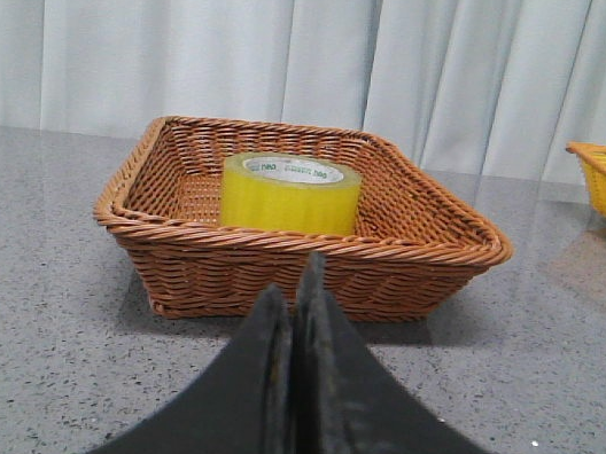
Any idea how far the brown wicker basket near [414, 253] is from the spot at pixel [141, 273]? It comes to 14.9 centimeters.
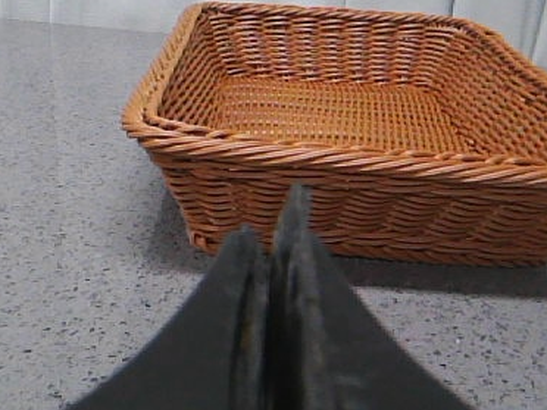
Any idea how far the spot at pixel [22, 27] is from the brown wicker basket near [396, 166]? It comes to 57.6 centimeters.
